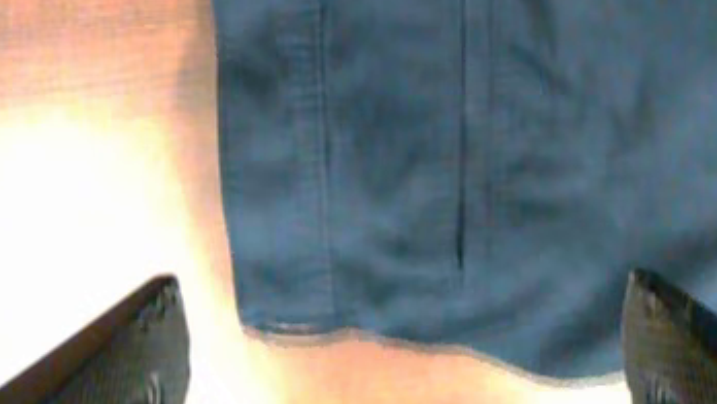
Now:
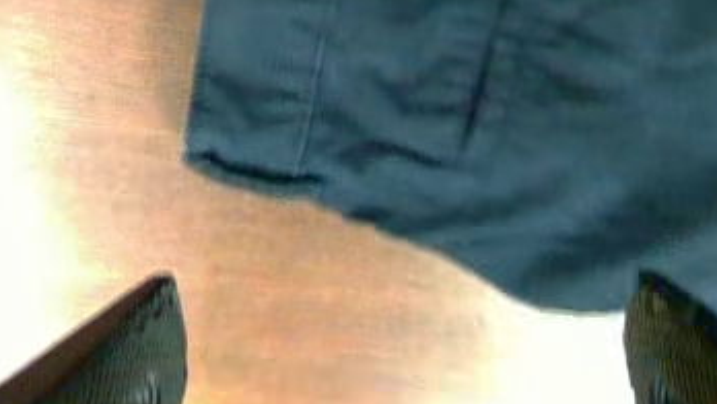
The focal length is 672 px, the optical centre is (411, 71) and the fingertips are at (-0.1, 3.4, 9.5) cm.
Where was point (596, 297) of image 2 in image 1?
[604, 364]
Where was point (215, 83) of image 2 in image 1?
[249, 269]
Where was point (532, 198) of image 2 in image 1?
[530, 299]
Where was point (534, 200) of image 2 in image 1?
[532, 300]
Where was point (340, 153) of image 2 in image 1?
[362, 296]
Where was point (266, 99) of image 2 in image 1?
[291, 271]
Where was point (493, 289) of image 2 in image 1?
[517, 375]
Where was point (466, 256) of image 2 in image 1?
[488, 353]
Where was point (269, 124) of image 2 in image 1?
[301, 290]
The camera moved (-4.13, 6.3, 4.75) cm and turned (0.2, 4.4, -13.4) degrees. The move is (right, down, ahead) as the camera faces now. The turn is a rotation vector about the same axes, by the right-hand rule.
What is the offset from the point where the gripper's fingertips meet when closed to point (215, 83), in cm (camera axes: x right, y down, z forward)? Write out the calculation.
Same point in image 1: (249, 269)
Lens distortion: small
With the camera's turn undone = (249, 269) rotated by (-0.2, -4.4, 13.4) degrees = (150, 226)
Disparity in y = 226 - 83 = 143 px
Pixels from centre = 226 - 71 = 155 px
Depth = (focal length * move down - pixels from centre * move ahead) / disparity = (672 * 6.3 - 155 * 4.75) / 143 = (4233.6 - 736.25) / 143 = 3497.35 / 143 = 24.5 cm
Right of the camera = (x - centre x) * depth / focal length = (215 - 411) * 24.5 / 672 = -7.1 cm
Down from the camera = (y - centre y) * depth / focal length = (83 - 71) * 24.5 / 672 = 0.4 cm
Offset = (right, down, depth) - fingertips = (-7.1, 0.4, 24.5) - (-0.1, 3.4, 9.5) = (-7.0, -3.0, 15.0) cm
Would the fingertips close on that exact spot? no
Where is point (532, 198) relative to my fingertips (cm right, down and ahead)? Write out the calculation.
Same point in image 1: (530, 299)
Lens distortion: small
With the camera's turn undone = (530, 299) rotated by (-0.2, -4.4, 13.4) degrees = (422, 315)
Disparity in y = 315 - 198 = 117 px
Pixels from centre = 315 - 71 = 244 px
Depth = (focal length * move down - pixels from centre * move ahead) / disparity = (672 * 6.3 - 244 * 4.75) / 117 = (4233.6 - 1159) / 117 = 3074.6 / 117 = 26.3 cm
Right of the camera = (x - centre x) * depth / focal length = (532 - 411) * 26.3 / 672 = 4.7 cm
Down from the camera = (y - centre y) * depth / focal length = (198 - 71) * 26.3 / 672 = 5.0 cm
Offset = (right, down, depth) - fingertips = (4.7, 5.0, 26.3) - (-0.1, 3.4, 9.5) = (4.8, 1.6, 16.8) cm
Would the fingertips close on that exact spot? no
